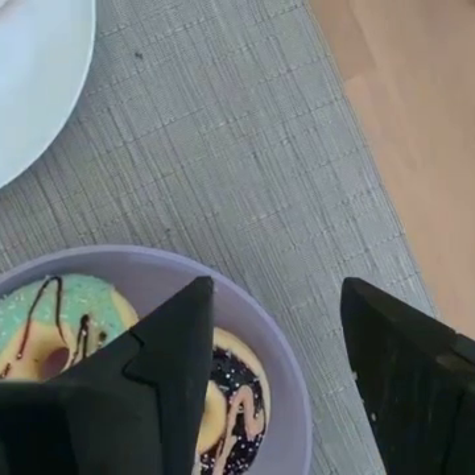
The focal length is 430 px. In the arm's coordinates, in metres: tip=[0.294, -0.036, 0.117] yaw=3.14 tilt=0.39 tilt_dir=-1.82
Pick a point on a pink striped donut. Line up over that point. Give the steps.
Pink striped donut: at (231, 395)
Where the gripper would land: (236, 277)
Offset right in the picture ≈ -0.005 m
Offset up in the picture ≈ -0.053 m
Picture right, in the arm's axes = (cos(yaw), sin(yaw)) = (cos(3.14), sin(3.14)) = (-1.000, 0.002)
Picture up, in the arm's axes = (-sin(yaw), cos(yaw)) = (-0.002, -1.000)
Move = offset right · picture right + offset up · picture up = -0.005 · (-1.000, 0.002) + (-0.053) · (-0.002, -1.000) = (0.005, 0.053) m
New position = tip + move = (0.294, -0.036) + (0.005, 0.053) = (0.299, 0.017) m
Distance to move = √(0.005² + 0.053²) = 0.053 m
Lined up already (within 0.02 m)? 0.053 ≥ 0.02, so no
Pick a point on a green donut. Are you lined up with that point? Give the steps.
Green donut: at (48, 335)
Where the gripper would land: (236, 277)
Offset right in the picture ≈ -0.084 m
Offset up in the picture ≈ -0.022 m
Picture right, in the arm's axes = (cos(yaw), sin(yaw)) = (cos(3.14), sin(3.14)) = (-1.000, 0.002)
Picture up, in the arm's axes = (-sin(yaw), cos(yaw)) = (-0.002, -1.000)
Move = offset right · picture right + offset up · picture up = -0.084 · (-1.000, 0.002) + (-0.022) · (-0.002, -1.000) = (0.084, 0.022) m
New position = tip + move = (0.294, -0.036) + (0.084, 0.022) = (0.378, -0.014) m
Distance to move = √(0.084² + 0.022²) = 0.087 m
Lined up (within 0.02 m)? 0.087 ≥ 0.02, so no
